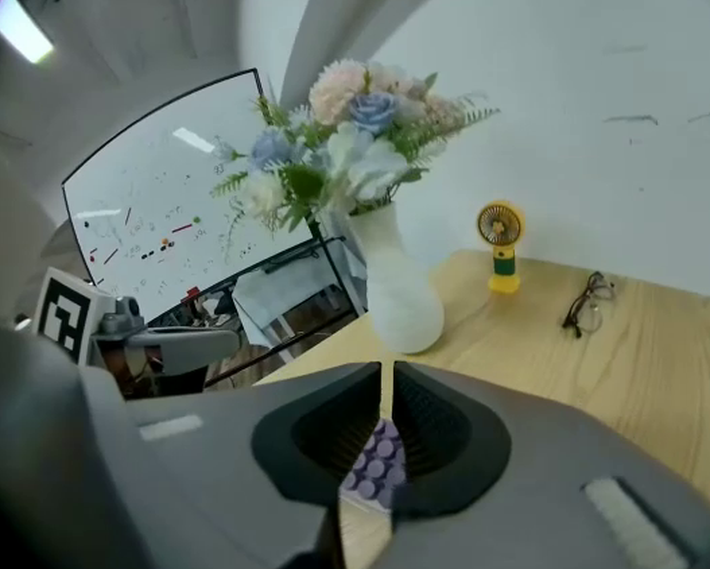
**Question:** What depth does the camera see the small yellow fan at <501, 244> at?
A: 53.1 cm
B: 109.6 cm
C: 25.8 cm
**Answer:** C: 25.8 cm

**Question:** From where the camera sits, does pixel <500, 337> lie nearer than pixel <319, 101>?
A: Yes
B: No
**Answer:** B: No

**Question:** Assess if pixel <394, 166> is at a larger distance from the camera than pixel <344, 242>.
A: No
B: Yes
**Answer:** A: No

